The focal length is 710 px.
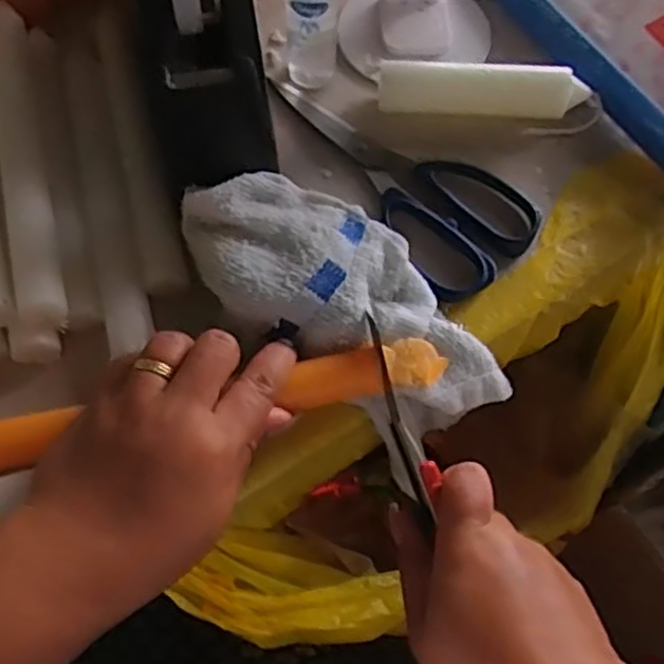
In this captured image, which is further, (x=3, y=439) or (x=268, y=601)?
(x=268, y=601)

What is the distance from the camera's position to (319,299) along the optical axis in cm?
33.1

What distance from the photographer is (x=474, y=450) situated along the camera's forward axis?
0.503m

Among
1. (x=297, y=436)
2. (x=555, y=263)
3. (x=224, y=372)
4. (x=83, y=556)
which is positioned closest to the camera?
(x=83, y=556)

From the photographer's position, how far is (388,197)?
394 millimetres

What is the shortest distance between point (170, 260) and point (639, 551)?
1.024 ft

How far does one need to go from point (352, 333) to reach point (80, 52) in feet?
0.798

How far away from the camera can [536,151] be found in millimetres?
413

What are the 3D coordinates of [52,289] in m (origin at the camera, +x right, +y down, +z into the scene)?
(-0.131, -0.020, 0.332)

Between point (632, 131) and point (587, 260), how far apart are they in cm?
8.9

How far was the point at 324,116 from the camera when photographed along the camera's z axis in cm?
41.7

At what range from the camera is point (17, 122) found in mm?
372

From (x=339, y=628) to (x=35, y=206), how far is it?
263mm

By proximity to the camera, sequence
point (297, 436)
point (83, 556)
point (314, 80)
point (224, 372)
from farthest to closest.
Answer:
point (314, 80) > point (297, 436) > point (224, 372) > point (83, 556)

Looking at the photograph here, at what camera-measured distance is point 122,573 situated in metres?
0.265

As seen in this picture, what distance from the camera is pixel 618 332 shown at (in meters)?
0.429

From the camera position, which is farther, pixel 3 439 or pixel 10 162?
pixel 10 162

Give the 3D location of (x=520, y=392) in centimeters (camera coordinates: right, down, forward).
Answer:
(13.3, 4.3, 49.7)

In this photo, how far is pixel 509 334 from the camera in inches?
14.59

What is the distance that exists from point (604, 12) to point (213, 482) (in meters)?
0.438

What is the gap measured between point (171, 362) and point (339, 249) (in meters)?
0.099

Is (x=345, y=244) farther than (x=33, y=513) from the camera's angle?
Yes

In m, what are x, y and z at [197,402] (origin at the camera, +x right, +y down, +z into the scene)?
(-0.055, 0.028, 0.286)
